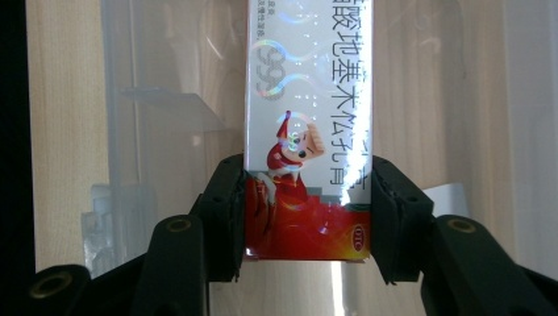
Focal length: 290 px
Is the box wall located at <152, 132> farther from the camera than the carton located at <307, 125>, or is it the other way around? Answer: The box wall
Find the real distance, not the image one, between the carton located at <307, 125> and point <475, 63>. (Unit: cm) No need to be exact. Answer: 17 centimeters
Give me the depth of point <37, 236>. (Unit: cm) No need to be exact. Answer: 18 centimeters
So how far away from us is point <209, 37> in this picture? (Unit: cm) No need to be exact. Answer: 18 centimeters
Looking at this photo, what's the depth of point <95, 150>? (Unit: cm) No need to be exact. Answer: 18 centimeters
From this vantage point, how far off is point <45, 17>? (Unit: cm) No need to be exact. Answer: 18 centimeters
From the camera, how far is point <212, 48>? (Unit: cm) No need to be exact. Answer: 18 centimeters
